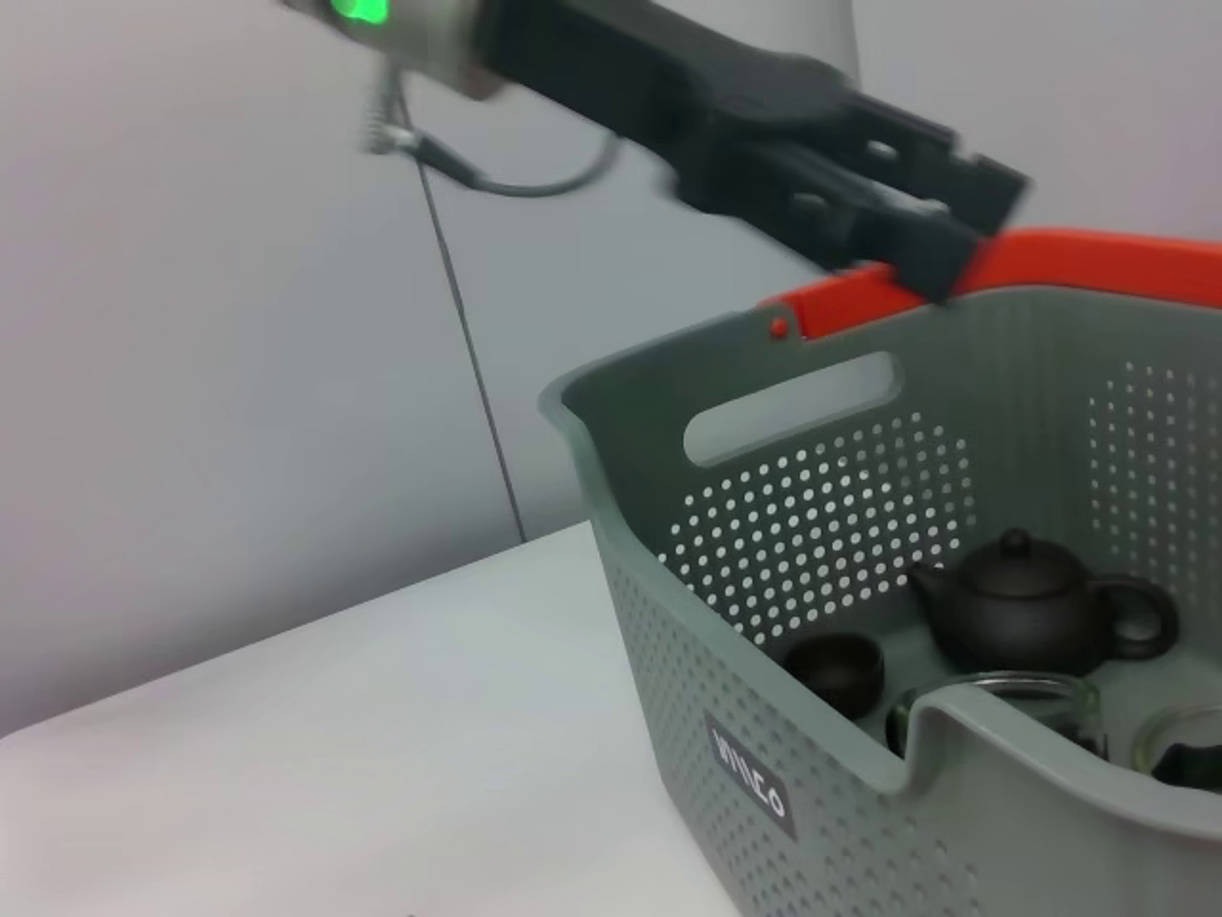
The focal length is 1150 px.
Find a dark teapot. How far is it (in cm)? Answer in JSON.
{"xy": [1020, 606], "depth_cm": 51.5}
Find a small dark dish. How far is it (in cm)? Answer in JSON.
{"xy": [842, 667], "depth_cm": 54.4}
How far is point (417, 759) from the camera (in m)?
0.59
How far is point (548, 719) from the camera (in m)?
0.59
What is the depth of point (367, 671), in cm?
68.5
